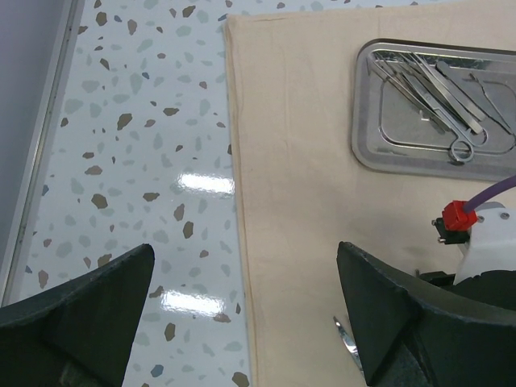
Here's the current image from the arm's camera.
Please report the left/right offset of the tray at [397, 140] from the gripper. (Unit: centimetres) Leave out the unit. Use signs: + is left.
-17.3
How far must I push the gripper forward so the fingertips line up with the tray, in centimetres? Leave out the unit.
22.4
